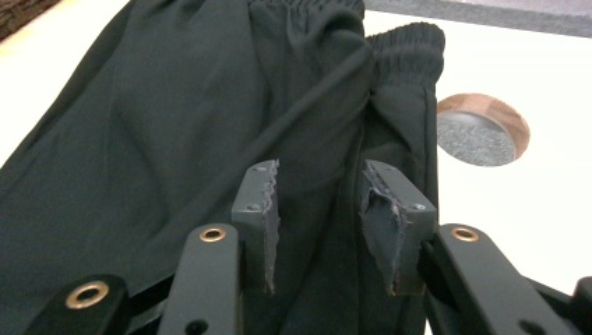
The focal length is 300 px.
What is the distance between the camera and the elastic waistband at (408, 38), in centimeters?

15.5cm

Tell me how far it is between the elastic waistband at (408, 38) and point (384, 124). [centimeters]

5.7cm

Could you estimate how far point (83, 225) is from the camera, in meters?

0.145m

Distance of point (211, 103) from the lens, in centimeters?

14.2cm

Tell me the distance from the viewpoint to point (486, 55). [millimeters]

181mm

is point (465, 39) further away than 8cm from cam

Yes

